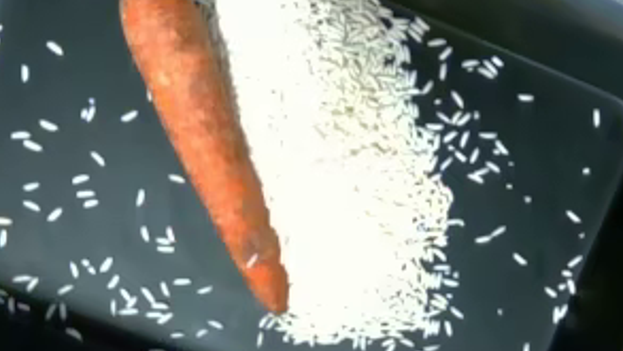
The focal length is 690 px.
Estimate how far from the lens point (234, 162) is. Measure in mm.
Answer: 256 mm
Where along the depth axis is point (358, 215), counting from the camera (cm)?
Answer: 27.1 cm
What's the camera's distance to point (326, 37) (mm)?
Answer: 268 mm
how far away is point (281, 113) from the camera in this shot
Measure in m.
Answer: 0.270 m
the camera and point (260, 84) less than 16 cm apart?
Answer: no
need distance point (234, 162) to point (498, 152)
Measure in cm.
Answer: 10.2 cm
